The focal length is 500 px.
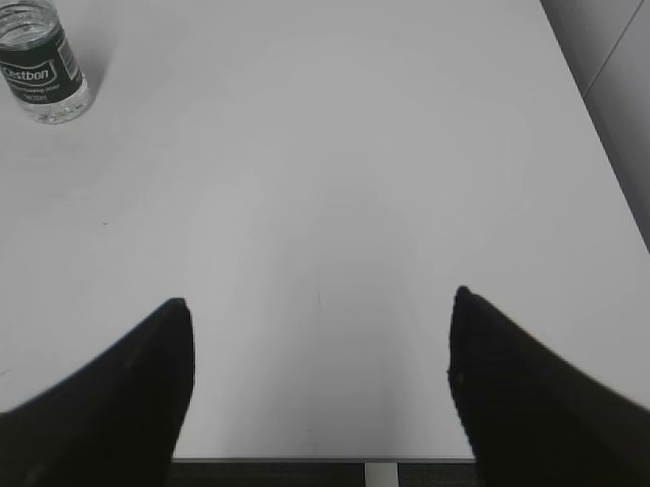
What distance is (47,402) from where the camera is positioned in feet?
0.25

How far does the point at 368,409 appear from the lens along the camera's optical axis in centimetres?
32.4

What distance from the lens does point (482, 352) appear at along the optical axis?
101 mm

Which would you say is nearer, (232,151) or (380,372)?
(380,372)

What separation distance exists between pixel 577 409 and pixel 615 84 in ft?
1.75

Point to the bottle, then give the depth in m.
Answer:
(41, 66), 0.384 m

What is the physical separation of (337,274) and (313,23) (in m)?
0.31

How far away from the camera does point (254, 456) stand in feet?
1.00

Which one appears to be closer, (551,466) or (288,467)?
(551,466)

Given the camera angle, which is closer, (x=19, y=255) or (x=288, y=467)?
(x=288, y=467)

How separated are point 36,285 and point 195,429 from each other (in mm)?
154

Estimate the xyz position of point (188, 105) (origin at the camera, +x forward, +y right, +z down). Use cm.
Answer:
(46.0, -12.6, -12.7)

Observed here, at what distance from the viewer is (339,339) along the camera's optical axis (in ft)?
1.14

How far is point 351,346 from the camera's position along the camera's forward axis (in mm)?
346

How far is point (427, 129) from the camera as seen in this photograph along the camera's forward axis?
1.520 feet

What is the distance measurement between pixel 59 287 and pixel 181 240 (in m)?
0.09

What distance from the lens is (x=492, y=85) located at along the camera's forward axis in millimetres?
502

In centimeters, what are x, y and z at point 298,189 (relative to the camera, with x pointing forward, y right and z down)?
(41.5, -2.2, -4.5)
